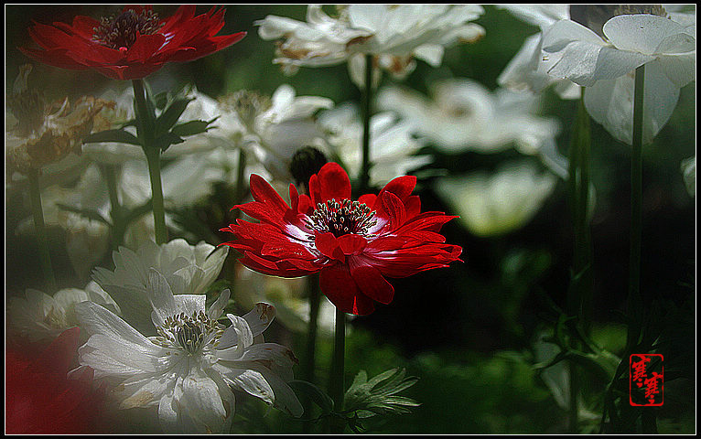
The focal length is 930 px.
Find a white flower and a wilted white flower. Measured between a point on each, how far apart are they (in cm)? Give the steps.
White flower: at (371, 35), depth ≈ 34.1 cm
Wilted white flower: at (188, 358), depth ≈ 27.5 cm
Gap across the image ≈ 12.2 cm
Depth gap = 34.1 − 27.5 = 6.6 cm
Total distance = √(gap across the image² + depth gap²) = √(12.2² + 6.6²) = 13.9 cm
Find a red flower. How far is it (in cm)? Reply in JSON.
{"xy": [342, 236], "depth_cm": 26.4}
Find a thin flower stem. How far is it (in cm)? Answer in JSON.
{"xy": [635, 205], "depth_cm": 30.1}
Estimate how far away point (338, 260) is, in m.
0.264
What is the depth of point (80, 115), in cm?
30.8
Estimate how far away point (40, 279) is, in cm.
31.3
